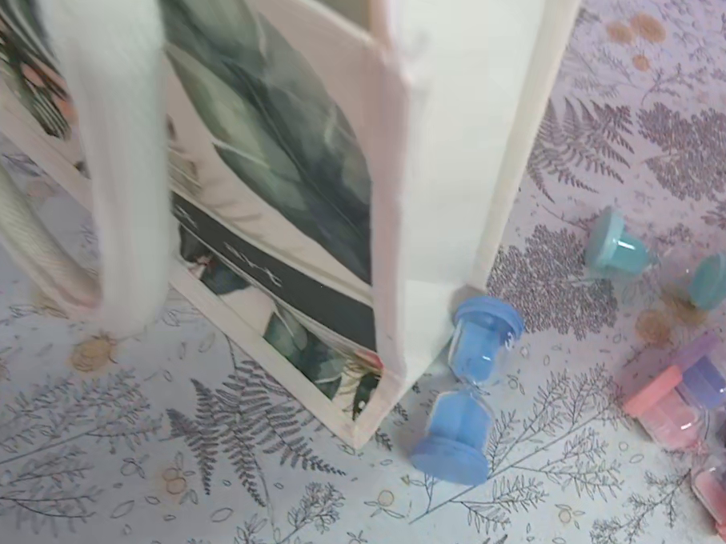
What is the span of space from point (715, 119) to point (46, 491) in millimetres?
552

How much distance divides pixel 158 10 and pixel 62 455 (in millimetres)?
250

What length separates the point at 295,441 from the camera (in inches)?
12.00

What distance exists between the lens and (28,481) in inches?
11.63

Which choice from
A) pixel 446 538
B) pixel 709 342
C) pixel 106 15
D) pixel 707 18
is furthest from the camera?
pixel 707 18

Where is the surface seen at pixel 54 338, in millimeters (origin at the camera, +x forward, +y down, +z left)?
(332, 36, 157)

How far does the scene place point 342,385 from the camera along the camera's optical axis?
314 mm

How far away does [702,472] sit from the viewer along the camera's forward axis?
0.930 ft

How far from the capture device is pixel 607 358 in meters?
0.335

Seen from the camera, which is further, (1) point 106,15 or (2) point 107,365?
(2) point 107,365

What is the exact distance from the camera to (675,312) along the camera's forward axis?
355 millimetres

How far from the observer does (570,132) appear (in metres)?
0.432

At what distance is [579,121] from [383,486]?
32.1 centimetres

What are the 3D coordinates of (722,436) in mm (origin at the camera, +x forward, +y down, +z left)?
(289, 96, -225)

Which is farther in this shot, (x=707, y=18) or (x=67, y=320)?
(x=707, y=18)

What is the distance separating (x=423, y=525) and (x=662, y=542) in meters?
0.147

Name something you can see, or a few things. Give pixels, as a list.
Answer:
- canvas bag [461, 52]

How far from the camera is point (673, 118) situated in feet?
1.480
